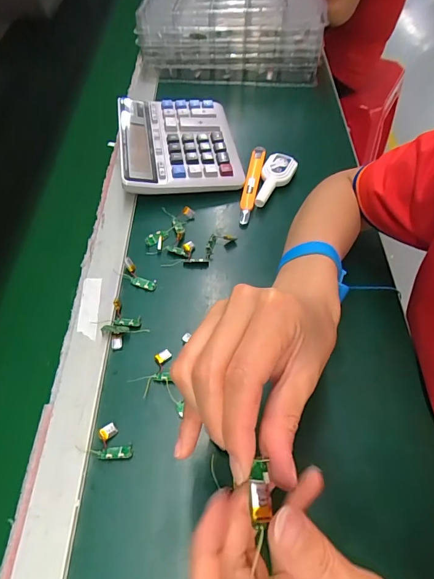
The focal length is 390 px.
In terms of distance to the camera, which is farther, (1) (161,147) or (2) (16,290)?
(2) (16,290)

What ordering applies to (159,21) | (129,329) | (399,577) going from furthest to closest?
(159,21), (129,329), (399,577)

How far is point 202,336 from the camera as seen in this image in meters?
0.211

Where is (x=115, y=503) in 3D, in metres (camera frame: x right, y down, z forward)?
(-0.081, 0.170, 0.310)

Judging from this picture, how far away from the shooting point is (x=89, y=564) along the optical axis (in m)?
0.288

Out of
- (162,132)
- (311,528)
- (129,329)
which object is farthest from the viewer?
(162,132)

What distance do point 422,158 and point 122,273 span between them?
1.003 ft

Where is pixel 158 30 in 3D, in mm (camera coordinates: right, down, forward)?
(-92, -404, 583)

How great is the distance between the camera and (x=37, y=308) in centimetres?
126.2

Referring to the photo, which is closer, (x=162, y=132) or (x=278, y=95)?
(x=162, y=132)

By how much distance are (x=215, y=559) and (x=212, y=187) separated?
0.394m

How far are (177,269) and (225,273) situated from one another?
0.055 m

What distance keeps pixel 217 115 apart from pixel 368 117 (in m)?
0.709

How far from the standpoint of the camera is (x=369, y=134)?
3.592ft

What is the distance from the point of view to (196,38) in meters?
0.591

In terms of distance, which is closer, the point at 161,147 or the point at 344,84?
the point at 161,147

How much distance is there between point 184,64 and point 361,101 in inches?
25.04

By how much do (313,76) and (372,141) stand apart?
1.935 ft

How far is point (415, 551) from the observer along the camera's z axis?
0.301 meters

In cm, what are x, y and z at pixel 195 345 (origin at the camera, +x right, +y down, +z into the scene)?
(-1.2, 3.0, 20.8)

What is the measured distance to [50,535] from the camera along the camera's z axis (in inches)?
11.85

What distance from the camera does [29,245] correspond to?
4.454 ft

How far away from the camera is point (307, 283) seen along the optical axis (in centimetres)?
27.2
